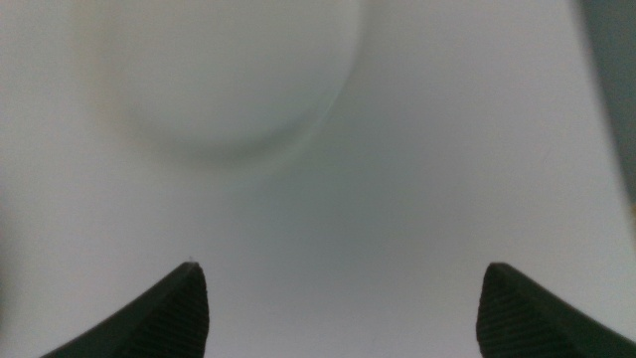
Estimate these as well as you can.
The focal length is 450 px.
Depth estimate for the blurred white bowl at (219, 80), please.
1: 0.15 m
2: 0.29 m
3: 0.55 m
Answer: 2
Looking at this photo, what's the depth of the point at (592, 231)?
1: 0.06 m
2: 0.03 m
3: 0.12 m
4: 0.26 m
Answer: 4
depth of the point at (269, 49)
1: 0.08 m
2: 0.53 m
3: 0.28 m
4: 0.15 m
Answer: 3
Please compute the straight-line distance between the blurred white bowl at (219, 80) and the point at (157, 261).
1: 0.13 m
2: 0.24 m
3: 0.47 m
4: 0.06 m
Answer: 1
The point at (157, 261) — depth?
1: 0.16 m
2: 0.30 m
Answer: 2
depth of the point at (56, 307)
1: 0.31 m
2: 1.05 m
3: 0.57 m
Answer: 1
